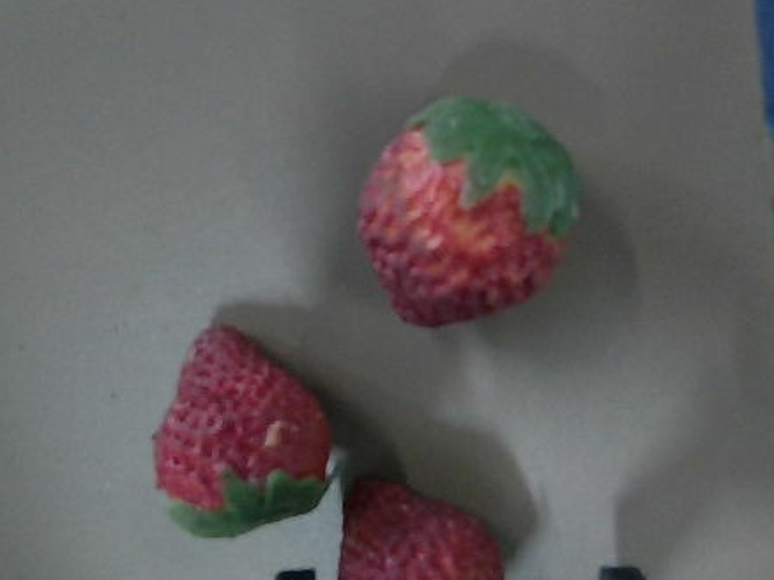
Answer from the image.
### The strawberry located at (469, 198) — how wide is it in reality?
3.2 cm

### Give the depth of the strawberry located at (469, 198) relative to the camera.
11.4 cm

